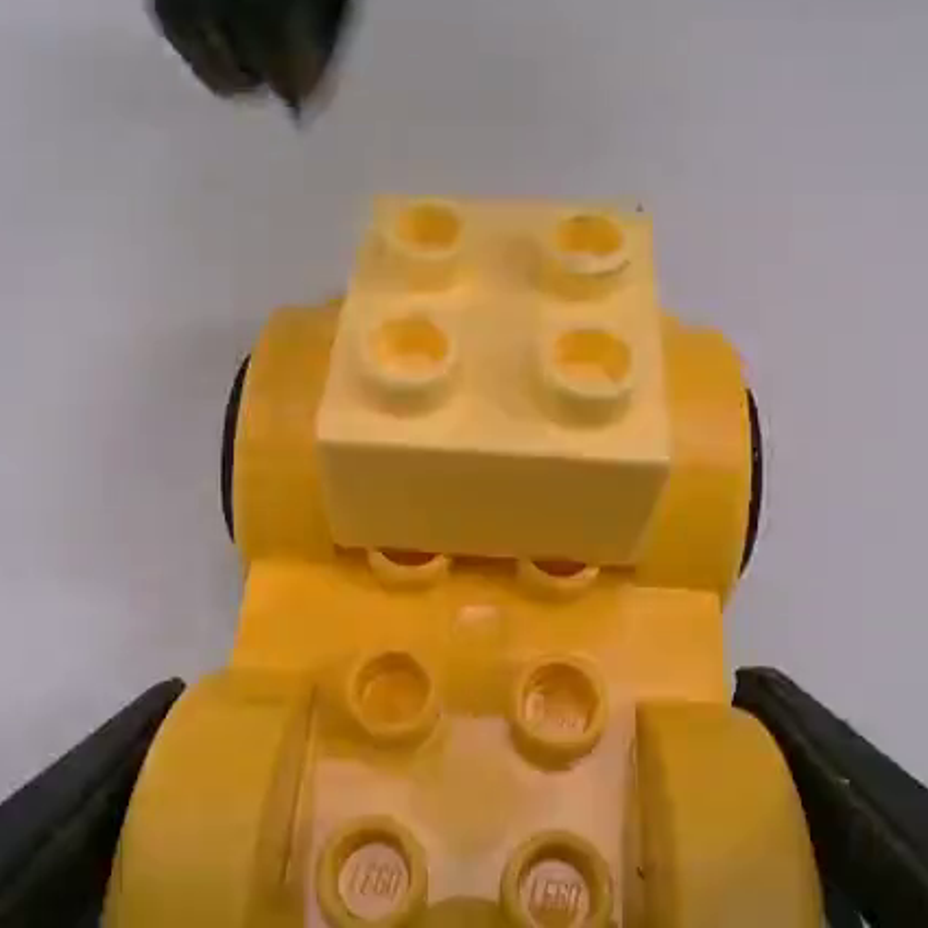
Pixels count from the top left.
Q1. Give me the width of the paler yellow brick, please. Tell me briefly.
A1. roughly 1.2 in

